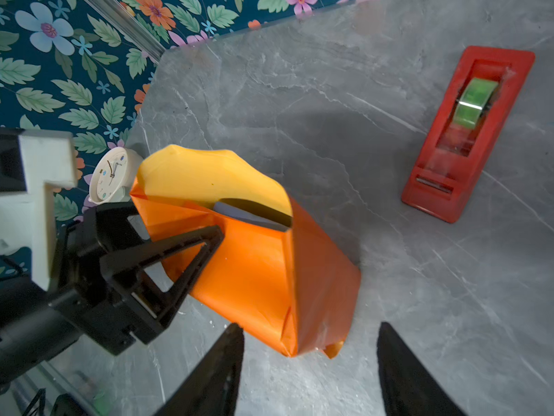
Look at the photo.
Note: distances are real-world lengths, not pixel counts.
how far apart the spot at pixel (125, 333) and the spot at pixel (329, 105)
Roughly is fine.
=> 0.35 metres
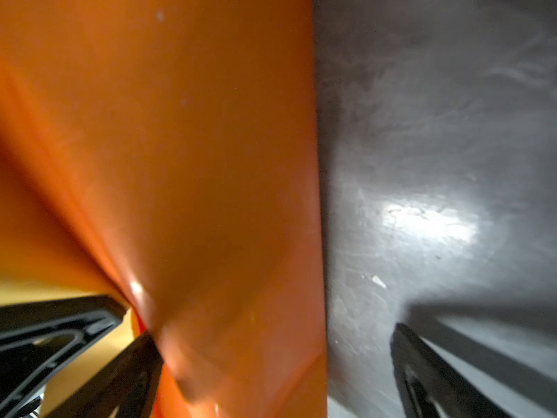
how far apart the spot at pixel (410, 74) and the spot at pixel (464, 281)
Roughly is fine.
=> 0.06 metres
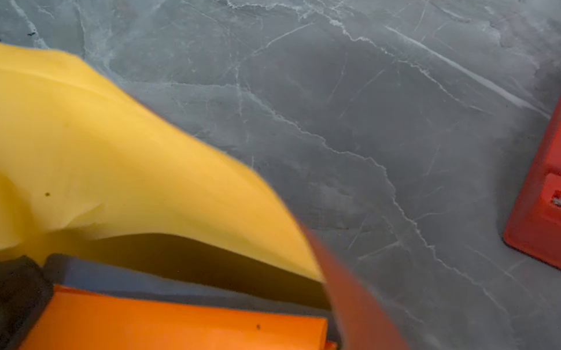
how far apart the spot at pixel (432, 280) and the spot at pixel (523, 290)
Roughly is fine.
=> 0.05 metres
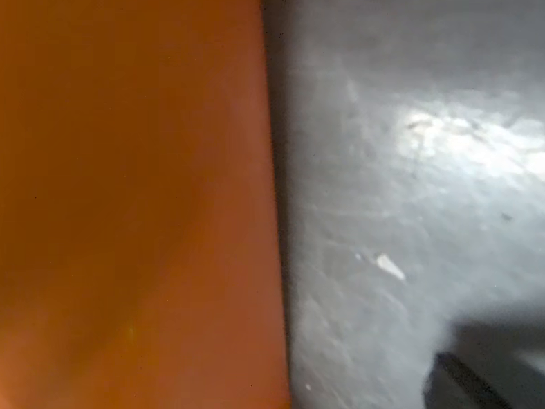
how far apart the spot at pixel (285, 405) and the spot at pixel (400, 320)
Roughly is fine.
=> 0.05 metres
